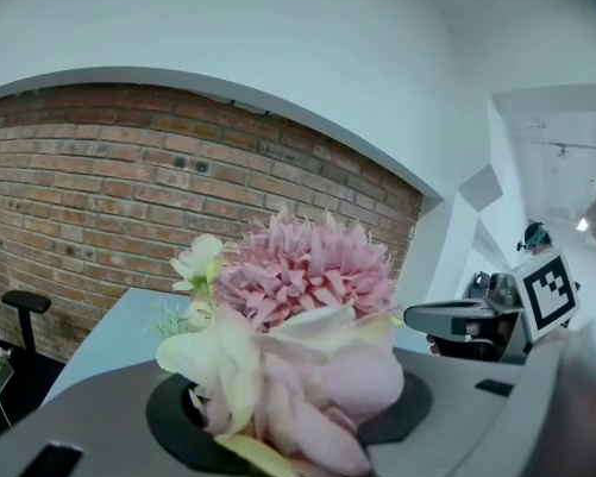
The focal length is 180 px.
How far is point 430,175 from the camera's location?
70.4 centimetres

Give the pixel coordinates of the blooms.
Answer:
(301, 305)

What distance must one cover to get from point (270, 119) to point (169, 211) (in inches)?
17.60

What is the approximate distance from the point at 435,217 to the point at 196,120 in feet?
3.668

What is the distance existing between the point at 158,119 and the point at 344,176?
68.3 centimetres

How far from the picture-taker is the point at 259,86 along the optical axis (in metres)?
0.397

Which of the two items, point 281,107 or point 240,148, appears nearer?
point 281,107

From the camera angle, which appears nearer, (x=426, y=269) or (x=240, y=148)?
(x=240, y=148)

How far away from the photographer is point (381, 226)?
0.819 meters

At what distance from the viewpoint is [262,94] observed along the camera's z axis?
41.7cm

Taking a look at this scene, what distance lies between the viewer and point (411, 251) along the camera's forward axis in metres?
0.922

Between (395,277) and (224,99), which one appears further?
(395,277)

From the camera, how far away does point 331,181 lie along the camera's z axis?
677mm

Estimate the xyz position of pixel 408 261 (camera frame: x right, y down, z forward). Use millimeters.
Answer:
(619, 119, 922)

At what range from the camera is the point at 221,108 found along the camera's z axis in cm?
48.4

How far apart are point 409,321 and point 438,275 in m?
0.842

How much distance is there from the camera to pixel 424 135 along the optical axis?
2.133 feet

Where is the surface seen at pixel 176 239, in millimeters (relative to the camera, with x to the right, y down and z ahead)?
(-389, 0, 507)
